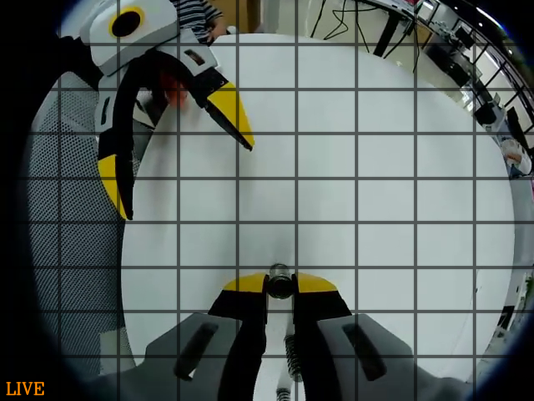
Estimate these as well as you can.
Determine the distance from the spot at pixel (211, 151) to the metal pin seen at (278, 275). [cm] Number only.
13.8

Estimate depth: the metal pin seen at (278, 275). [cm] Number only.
11.2

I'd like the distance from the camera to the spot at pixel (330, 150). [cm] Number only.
17.6

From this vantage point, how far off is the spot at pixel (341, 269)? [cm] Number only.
14.5

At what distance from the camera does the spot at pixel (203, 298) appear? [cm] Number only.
13.6

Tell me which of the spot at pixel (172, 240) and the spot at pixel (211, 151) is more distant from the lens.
spot at pixel (211, 151)

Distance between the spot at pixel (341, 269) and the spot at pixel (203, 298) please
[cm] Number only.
13.0

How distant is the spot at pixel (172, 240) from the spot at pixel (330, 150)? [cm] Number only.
18.6

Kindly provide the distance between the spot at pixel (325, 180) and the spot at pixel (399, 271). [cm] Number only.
12.9

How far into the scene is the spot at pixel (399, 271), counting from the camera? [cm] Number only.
14.2

